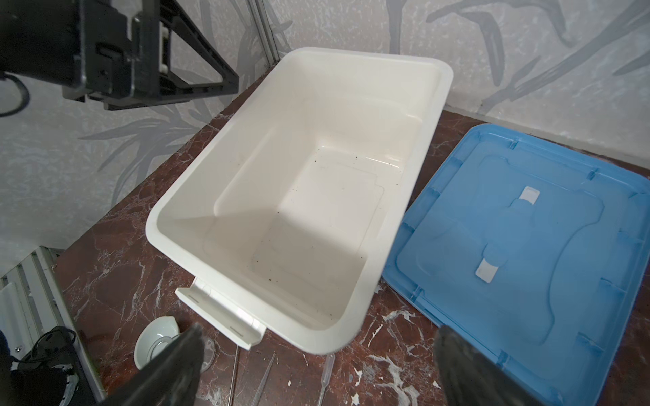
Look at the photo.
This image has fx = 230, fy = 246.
**Question:** Robot, is the white tub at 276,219 under 0.8 m from your finger tips? Return a boolean.
**Answer:** true

**Question:** Side offset from my fingertips to the small white round dish at 159,333 in m? Use signs: + is right.
**Answer:** -0.227

**Question:** The small white round dish at 159,333 — how far ahead of the fingertips along the approach axis in m?
**Answer:** 0.161

